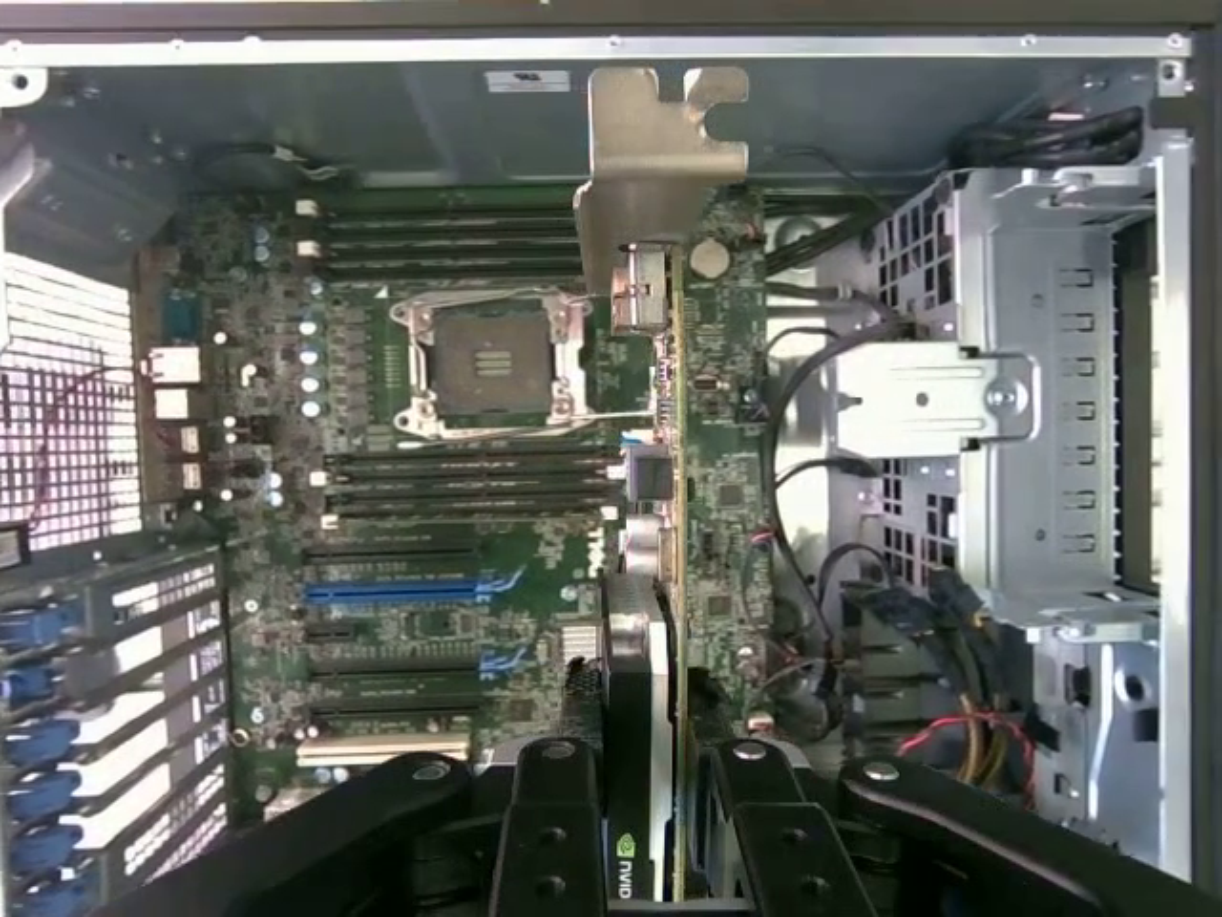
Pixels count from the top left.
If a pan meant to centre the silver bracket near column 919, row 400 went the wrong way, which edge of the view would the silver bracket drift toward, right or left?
right

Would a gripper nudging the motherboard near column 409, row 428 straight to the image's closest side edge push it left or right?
left

